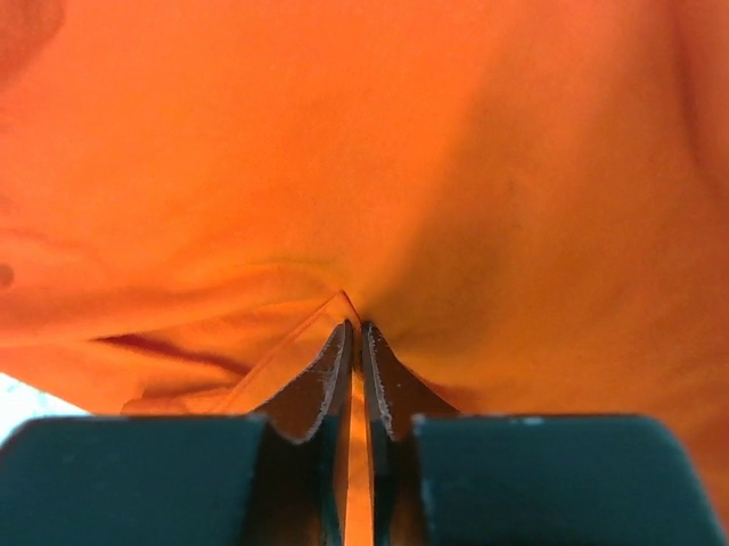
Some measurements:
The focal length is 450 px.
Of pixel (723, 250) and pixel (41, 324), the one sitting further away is pixel (41, 324).
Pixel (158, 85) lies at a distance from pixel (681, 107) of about 15.5cm.
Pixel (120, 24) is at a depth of 14.3cm.
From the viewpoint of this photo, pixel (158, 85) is 14.5cm away.
